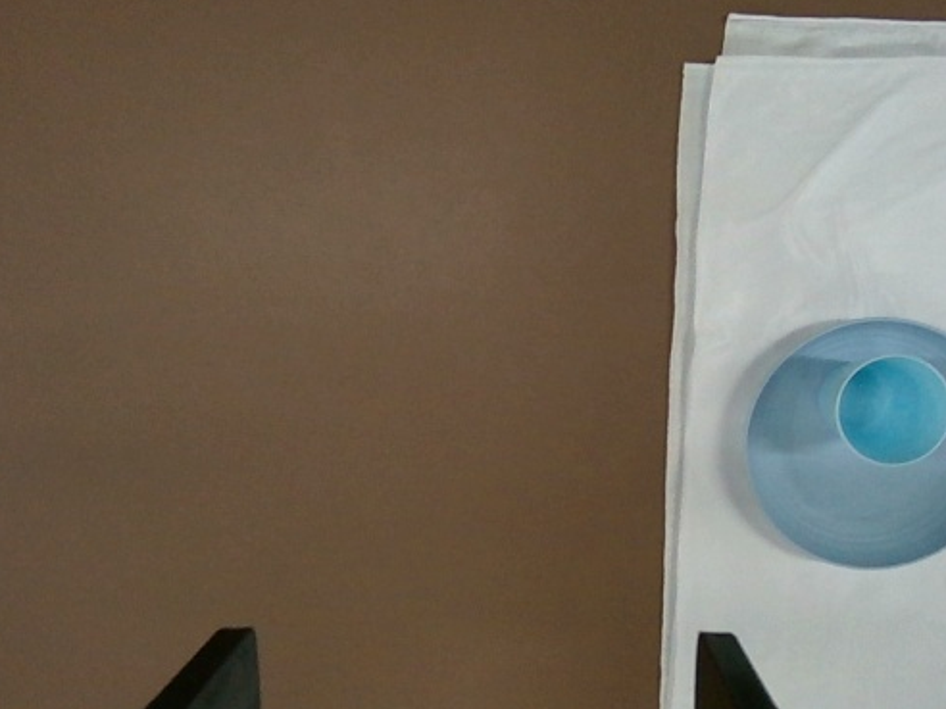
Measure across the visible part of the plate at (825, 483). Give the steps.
Real span ≈ 19.6 cm
Edges: (877, 319), (877, 567)
Span in the image = 567 - 319 = 248 px
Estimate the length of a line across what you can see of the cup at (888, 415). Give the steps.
Real span ≈ 8.2 cm
Edges: (888, 356), (888, 464)
Span in the image = 464 - 356 = 108 px
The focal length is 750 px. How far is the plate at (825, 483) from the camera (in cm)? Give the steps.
Distance from the camera = focal length * real span / span in the image = 750 * 19.6 / 248 = 59.3 cm
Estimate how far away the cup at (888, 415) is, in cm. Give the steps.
Distance from the camera = focal length * real span / span in the image = 750 * 8.2 / 108 = 56.9 cm
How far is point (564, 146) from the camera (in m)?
0.586
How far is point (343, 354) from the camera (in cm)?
62.7
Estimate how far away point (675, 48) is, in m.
0.567
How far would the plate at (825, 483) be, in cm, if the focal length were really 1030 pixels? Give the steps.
Distance from the camera = focal length * real span / span in the image = 1030 * 19.6 / 248 = 81.4 cm
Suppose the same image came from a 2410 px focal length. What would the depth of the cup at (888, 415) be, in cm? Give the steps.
Distance from the camera = focal length * real span / span in the image = 2410 * 8.2 / 108 = 183.0 cm
